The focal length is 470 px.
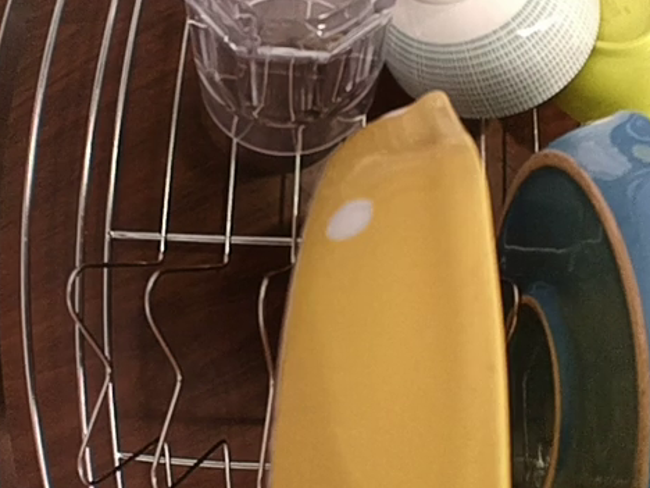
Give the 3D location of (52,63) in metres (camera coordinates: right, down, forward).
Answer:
(-0.158, -0.102, 0.224)

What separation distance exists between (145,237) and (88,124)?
2.77 inches

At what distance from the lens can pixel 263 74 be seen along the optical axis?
0.134 meters

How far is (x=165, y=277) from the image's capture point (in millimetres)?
229

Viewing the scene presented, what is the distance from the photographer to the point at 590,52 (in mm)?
172

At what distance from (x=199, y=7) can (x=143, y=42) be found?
133 mm

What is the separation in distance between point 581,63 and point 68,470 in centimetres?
33.6

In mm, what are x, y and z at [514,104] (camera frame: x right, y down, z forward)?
(79, -59, 181)

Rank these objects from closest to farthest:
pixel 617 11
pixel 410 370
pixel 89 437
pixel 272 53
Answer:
pixel 410 370 < pixel 272 53 < pixel 617 11 < pixel 89 437

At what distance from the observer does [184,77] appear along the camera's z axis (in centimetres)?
23.0

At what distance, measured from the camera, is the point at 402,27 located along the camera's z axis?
6.89 inches

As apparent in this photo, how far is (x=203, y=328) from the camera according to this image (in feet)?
0.756

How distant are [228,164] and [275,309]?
0.076 metres

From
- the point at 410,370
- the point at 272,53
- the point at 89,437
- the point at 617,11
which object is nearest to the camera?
the point at 410,370

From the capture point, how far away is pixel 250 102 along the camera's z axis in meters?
0.160

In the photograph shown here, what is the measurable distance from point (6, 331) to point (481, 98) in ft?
0.891

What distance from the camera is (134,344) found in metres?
0.228

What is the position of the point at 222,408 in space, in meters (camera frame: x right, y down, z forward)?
(-0.054, 0.085, 0.231)

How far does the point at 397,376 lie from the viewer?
62 millimetres

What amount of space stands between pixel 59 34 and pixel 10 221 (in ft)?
0.360

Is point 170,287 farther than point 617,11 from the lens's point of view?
Yes

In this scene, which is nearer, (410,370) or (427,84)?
(410,370)
